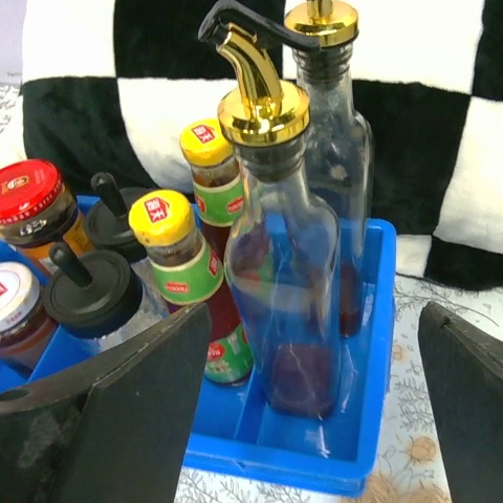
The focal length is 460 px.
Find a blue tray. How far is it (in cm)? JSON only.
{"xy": [299, 465], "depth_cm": 26.1}
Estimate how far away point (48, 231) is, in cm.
35.3
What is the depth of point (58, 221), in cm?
35.5
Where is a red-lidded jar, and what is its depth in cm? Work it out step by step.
Pixel: (21, 199)
Edge pixels: (0, 238), (71, 193)
Span in pixels = √((71 − 0)² + (238 − 193)²) = 84 px
True span ≈ 6.1 cm
Depth = focal length × true span ÷ span in pixels = 460 × 6.1 ÷ 84 = 33.4 cm
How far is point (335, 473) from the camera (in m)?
0.257
